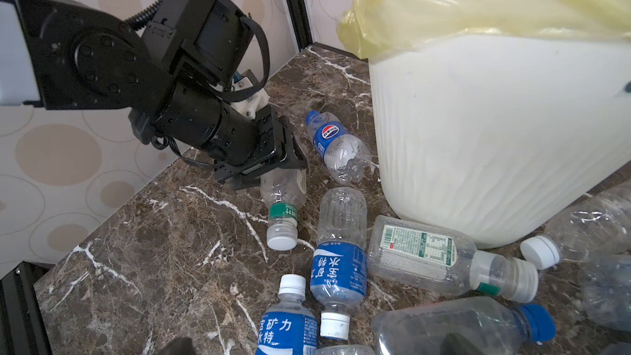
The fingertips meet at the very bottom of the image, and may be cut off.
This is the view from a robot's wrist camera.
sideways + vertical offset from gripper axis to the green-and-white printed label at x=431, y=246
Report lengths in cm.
Right by 12.0 cm; down by 7.1 cm.
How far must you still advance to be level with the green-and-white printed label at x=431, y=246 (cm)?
15.5 cm.
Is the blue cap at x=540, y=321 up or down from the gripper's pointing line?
Down.
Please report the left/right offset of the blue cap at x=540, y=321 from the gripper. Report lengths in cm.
Right by 20.5 cm.
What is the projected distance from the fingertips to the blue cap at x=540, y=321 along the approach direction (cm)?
9.8 cm.
